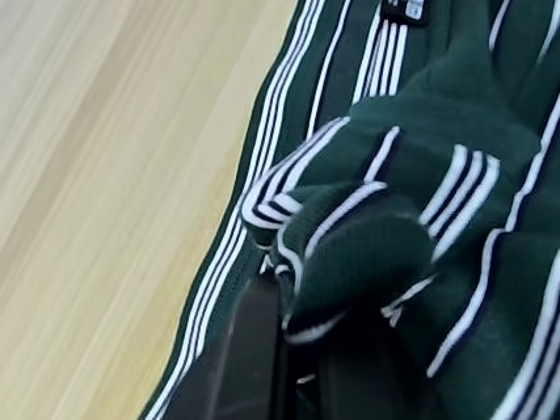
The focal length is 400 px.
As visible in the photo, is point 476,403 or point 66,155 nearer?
point 476,403

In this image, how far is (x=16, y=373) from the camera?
0.225 m

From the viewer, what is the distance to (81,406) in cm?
19.0

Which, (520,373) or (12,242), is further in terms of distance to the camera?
(12,242)

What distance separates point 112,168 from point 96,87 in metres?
0.081

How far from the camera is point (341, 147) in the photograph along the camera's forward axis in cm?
10.2

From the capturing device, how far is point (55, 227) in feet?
0.852

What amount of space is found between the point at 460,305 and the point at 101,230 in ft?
0.674

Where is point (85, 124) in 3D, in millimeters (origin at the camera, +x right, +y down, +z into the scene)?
(-135, -59, 285)

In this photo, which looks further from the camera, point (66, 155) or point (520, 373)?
point (66, 155)

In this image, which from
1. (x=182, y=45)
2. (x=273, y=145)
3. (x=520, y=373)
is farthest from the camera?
(x=182, y=45)

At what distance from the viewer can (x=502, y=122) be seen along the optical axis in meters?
0.103

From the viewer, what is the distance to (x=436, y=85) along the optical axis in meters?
0.113

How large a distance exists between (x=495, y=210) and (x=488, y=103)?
32 mm

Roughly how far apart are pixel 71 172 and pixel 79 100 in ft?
0.204

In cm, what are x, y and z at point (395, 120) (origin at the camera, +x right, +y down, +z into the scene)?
(3.1, -2.4, 10.6)

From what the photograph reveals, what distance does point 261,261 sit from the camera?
138mm

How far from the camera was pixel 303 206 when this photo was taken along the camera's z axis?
3.17 inches

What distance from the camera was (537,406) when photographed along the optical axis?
78 mm

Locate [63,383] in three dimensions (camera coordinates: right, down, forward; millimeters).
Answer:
(-111, 89, 203)

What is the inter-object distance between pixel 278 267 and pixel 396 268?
23mm

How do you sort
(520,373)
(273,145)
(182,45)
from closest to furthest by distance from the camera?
(520,373) < (273,145) < (182,45)

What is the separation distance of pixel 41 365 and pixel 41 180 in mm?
134
